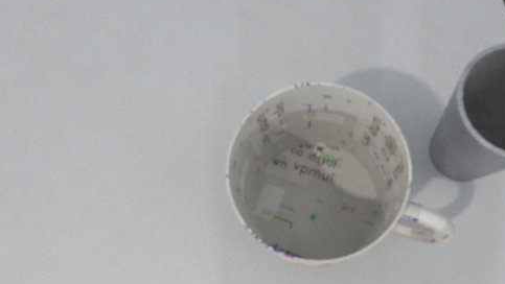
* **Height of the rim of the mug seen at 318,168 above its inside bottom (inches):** 4.5
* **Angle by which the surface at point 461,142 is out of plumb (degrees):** 5
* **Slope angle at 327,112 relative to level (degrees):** 90
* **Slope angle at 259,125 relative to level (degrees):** 90
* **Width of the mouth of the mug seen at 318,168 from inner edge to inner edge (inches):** 3.8
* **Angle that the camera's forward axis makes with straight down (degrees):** 17
